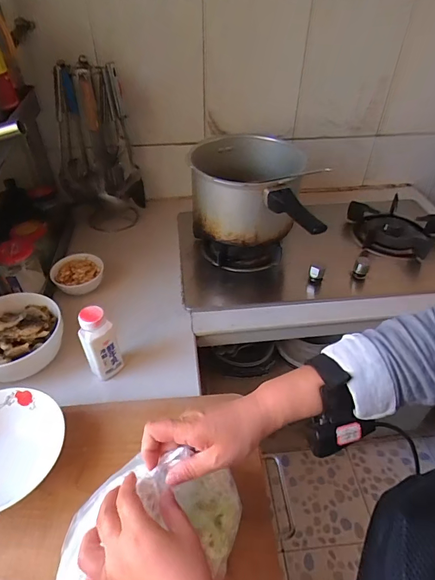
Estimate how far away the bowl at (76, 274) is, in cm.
84.3
